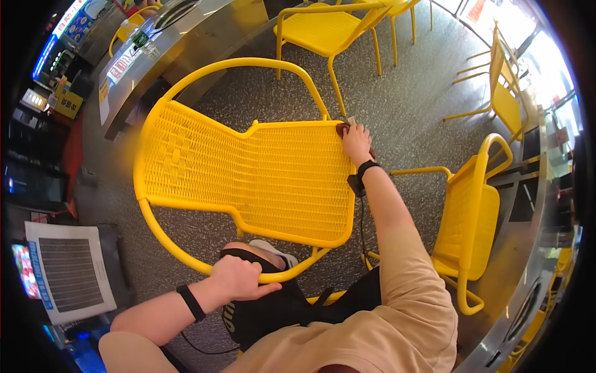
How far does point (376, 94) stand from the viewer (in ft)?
3.65

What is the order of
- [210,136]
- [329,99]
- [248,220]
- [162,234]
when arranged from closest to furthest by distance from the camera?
[162,234], [210,136], [248,220], [329,99]

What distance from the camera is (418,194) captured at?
100.8 centimetres

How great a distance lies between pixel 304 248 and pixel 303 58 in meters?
1.27

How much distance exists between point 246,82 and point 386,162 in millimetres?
1087

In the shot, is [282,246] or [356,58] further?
[356,58]

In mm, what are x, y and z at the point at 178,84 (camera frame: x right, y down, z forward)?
(-303, -240, 382)

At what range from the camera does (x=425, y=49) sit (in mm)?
1176

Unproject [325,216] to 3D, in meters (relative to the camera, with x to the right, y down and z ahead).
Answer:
(0.096, 0.126, 0.607)

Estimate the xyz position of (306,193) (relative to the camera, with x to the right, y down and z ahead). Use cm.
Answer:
(3.3, 5.1, 63.0)

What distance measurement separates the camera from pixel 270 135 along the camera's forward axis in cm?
65.8

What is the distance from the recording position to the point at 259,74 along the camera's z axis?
3.990 ft

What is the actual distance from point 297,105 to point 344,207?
788mm

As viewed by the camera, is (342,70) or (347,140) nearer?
(347,140)

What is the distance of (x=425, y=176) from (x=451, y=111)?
0.69 meters

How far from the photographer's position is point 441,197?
1.00 metres

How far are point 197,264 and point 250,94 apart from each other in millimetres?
1144

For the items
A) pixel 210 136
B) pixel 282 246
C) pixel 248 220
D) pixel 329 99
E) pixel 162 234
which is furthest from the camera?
pixel 329 99

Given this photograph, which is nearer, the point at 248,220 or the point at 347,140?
the point at 347,140

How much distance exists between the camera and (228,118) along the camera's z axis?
3.868 feet

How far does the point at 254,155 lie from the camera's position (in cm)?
66.4

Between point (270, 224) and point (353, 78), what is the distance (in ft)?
3.58

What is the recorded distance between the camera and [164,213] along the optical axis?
1104 mm
